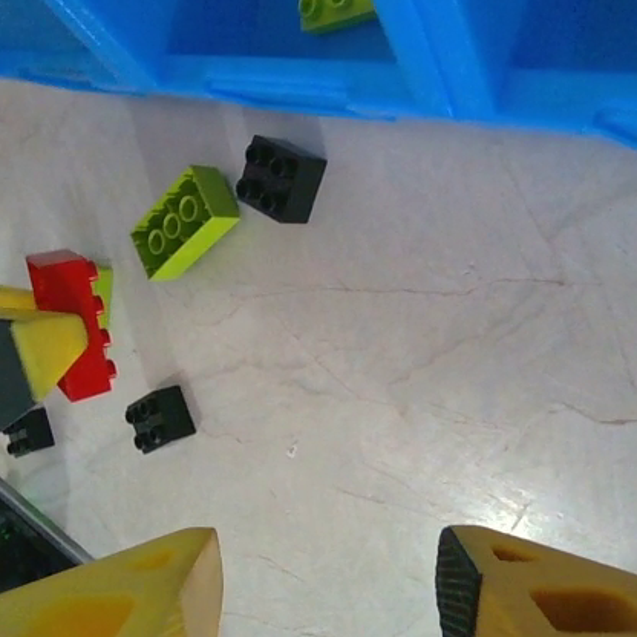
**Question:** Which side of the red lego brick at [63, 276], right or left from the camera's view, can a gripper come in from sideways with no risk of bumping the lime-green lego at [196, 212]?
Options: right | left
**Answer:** left

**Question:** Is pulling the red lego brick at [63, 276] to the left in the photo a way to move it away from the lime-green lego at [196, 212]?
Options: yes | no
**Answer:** yes

